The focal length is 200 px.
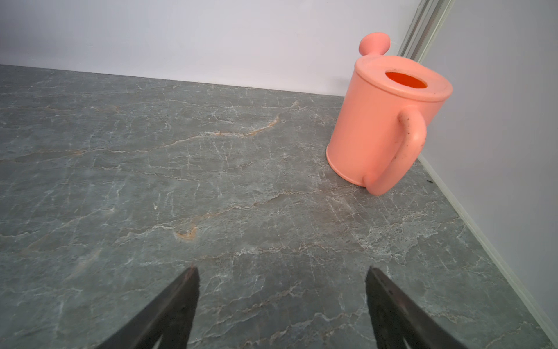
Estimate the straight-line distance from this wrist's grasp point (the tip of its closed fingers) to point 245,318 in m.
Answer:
0.078

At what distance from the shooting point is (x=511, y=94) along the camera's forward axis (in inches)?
9.94

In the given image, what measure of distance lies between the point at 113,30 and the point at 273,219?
0.415 m

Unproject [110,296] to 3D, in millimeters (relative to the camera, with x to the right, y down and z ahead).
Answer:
(-127, 88, 146)

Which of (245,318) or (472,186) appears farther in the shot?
(472,186)

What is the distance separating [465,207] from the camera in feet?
0.929

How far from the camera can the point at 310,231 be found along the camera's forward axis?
0.652ft

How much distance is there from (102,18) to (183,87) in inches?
5.97

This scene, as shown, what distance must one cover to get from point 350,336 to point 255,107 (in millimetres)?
319

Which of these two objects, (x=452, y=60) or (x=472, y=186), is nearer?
(x=472, y=186)

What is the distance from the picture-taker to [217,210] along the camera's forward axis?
7.99 inches

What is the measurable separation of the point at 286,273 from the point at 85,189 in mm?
223

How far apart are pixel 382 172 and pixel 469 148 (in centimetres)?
18.6

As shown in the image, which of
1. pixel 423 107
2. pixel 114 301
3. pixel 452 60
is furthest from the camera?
pixel 452 60

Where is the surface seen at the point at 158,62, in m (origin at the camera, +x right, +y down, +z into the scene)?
(-0.231, -0.190, 0.369)

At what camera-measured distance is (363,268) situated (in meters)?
0.179

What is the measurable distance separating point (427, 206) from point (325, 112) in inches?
8.47

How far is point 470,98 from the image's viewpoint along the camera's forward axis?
11.67 inches

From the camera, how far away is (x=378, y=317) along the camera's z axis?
0.079 m

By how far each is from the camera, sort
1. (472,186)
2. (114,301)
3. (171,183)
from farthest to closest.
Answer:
(472,186) > (171,183) > (114,301)

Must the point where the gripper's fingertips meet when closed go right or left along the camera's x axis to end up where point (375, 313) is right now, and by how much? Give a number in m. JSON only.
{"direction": "right", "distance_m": 0.039}

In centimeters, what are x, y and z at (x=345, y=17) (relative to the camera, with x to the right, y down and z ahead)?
(11.5, -25.1, 34.7)

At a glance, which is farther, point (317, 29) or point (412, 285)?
point (317, 29)

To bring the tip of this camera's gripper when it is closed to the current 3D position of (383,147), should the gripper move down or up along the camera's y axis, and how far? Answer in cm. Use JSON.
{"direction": "up", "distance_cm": 7.2}

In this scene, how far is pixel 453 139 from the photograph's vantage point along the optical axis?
0.311 metres

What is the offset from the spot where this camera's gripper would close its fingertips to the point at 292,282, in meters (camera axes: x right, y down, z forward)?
(0.010, 0.038, 0.070)

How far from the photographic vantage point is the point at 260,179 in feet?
0.779
